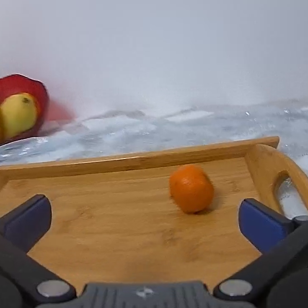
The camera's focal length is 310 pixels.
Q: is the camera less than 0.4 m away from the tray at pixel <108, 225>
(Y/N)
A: Y
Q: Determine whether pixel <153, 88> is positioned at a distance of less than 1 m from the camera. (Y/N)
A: Y
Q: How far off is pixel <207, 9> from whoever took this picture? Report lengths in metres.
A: roughly 0.570 m
